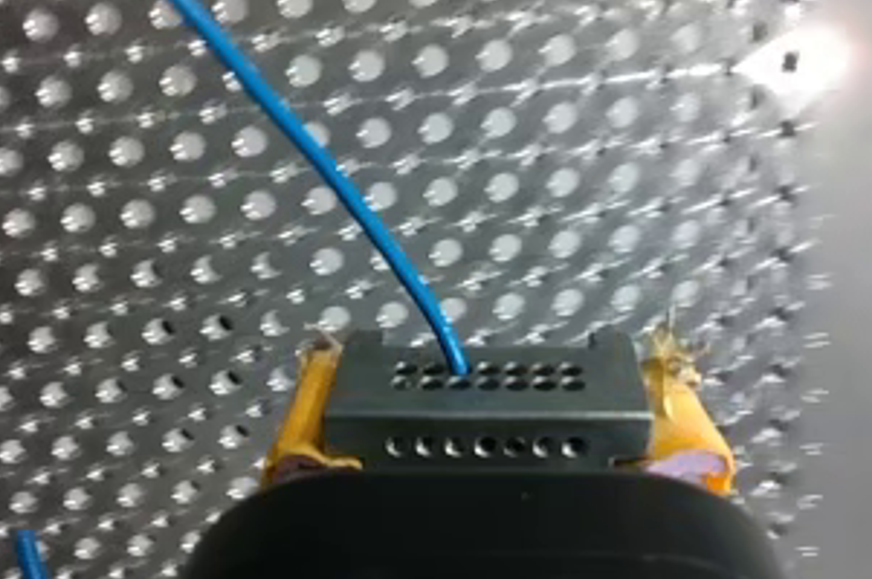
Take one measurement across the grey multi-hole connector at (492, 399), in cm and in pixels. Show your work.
Physical size ≈ 4.5 cm
Opposite edges: (331, 399), (644, 399)
Apparent size = 644 − 331 = 313 px
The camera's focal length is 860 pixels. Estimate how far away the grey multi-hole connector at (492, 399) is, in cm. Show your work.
Distance = focal length × physical size / apparent size = 860 × 4.5 / 313 = 12.4 cm
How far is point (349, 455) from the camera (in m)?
0.126
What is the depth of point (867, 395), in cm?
29.7
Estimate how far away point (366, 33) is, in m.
0.267
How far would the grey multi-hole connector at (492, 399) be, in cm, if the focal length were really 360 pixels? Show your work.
Distance = focal length × physical size / apparent size = 360 × 4.5 / 313 = 5.2 cm
